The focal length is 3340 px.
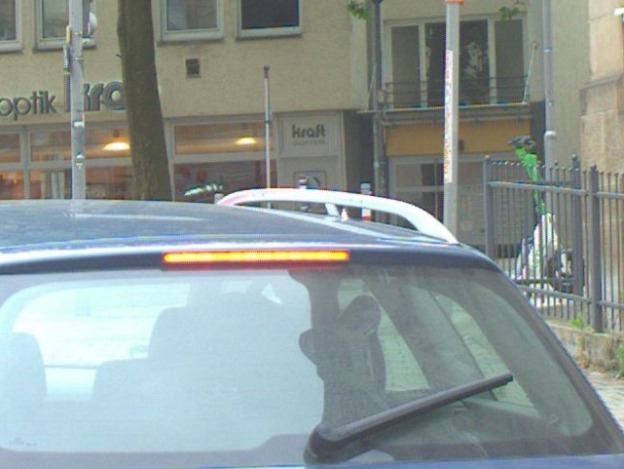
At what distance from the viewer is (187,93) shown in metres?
50.5

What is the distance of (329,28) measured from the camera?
57481 mm

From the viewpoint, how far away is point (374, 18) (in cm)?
5717

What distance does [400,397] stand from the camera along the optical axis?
5.63m

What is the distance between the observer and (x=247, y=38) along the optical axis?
57.8m

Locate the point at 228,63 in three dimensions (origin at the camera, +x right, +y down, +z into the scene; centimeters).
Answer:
(-146, -293, 5790)

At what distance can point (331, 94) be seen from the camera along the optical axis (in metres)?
57.4

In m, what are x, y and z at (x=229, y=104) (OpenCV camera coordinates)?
(-1.44, -2.23, 57.95)

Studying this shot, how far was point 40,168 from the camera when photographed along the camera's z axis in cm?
5967

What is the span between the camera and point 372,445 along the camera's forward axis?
5.52m

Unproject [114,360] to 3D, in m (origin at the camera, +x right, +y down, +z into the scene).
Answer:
(-0.33, 0.21, 5.56)

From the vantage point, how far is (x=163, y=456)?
5.53 meters
